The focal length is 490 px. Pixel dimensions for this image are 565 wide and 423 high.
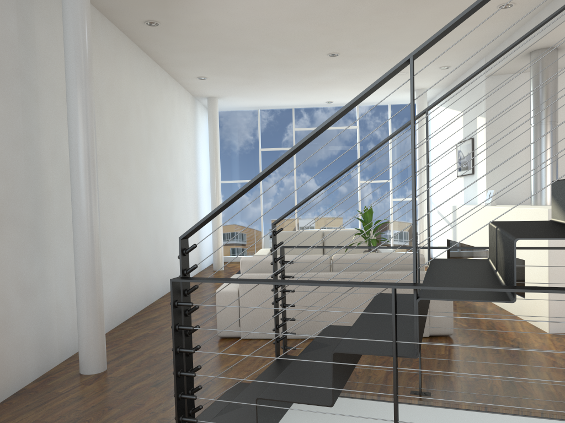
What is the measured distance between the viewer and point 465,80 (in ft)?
6.84

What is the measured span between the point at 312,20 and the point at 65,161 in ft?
7.31

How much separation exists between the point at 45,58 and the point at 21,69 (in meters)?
0.29

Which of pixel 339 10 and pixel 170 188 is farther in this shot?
pixel 170 188

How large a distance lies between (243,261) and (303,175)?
4.52 m

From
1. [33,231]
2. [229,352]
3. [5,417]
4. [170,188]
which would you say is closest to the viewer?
[5,417]

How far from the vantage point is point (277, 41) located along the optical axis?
4451 mm

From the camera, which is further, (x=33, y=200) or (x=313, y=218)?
(x=313, y=218)

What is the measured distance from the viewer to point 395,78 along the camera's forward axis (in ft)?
19.6

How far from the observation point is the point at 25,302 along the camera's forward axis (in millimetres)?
2613

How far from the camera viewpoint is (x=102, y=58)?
12.1 feet

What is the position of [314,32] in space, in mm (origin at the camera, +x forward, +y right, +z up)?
(4245, 275, 1670)

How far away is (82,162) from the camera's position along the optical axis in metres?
2.69

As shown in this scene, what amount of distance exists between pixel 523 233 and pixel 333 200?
20.9ft

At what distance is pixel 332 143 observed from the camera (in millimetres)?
7714

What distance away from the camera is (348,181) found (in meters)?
7.73

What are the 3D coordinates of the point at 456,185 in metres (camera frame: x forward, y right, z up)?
(6.26, 2.22, 0.50)

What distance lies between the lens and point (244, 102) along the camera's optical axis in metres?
7.12

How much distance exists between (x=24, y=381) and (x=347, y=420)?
66.9 inches

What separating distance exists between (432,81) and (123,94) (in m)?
3.89

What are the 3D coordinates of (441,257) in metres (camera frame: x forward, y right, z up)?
(5.87, 1.91, -0.40)

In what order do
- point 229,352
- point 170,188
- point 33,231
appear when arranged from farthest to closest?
1. point 170,188
2. point 229,352
3. point 33,231

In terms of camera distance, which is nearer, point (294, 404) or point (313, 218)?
point (294, 404)
